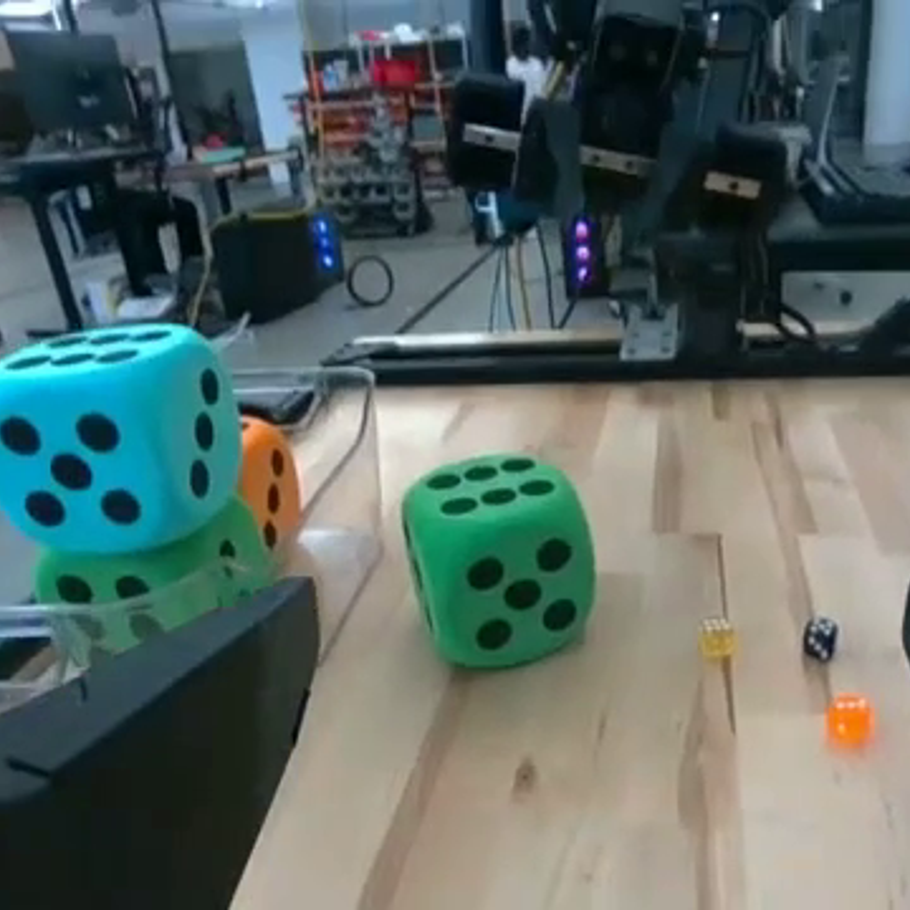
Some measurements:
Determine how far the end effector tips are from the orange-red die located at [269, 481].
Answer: 16 in
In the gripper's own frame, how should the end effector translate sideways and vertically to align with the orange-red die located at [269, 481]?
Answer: 7 in left, 5 in down
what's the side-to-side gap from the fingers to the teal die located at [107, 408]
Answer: 7 in left
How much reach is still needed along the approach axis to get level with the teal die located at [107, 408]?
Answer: 8 in
